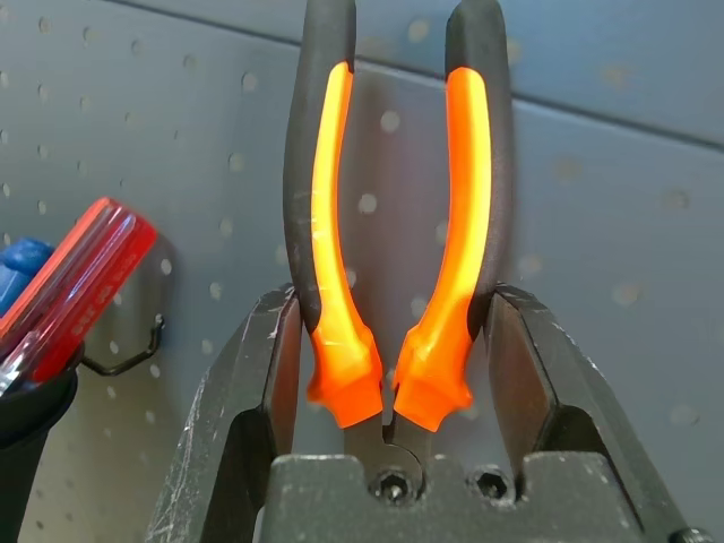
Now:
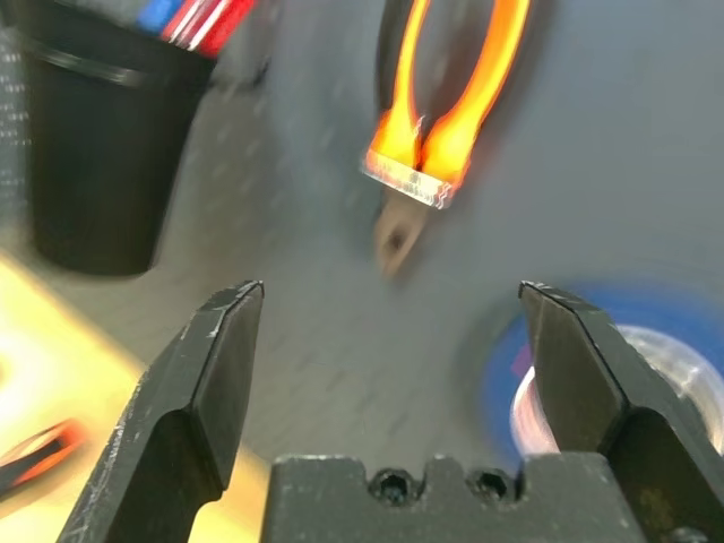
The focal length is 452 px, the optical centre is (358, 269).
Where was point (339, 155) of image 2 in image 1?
hidden
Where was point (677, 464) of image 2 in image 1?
on the gripper
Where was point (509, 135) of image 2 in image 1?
[487, 457]
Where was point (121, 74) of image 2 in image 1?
out of view
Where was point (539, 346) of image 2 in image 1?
on the gripper
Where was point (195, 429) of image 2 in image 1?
on the gripper
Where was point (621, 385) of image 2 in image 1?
on the gripper
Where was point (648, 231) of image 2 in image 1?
out of view
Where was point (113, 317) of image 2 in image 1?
out of view
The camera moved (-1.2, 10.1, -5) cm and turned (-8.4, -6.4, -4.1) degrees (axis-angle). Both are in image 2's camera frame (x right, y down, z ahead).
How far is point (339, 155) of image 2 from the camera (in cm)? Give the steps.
Match in image 1: hidden, so can't triangulate
Depth ≈ 24.2 cm
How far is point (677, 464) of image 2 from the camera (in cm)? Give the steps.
Match in image 1: it moves with the camera, so can't triangulate
Depth ≈ 6.9 cm
